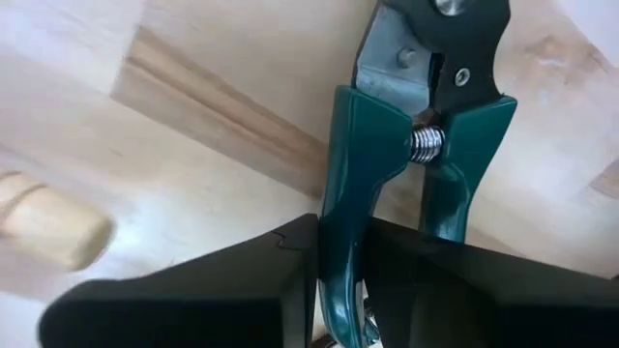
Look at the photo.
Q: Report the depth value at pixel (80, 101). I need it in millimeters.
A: About 87 millimeters.
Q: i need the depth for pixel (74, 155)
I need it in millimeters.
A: About 94 millimeters.
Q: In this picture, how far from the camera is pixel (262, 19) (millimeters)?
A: About 82 millimeters.
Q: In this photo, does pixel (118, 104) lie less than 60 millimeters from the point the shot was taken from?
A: No.
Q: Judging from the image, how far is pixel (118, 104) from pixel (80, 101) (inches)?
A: About 0.4 inches.
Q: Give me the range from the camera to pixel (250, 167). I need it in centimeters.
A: About 10.2 centimeters.
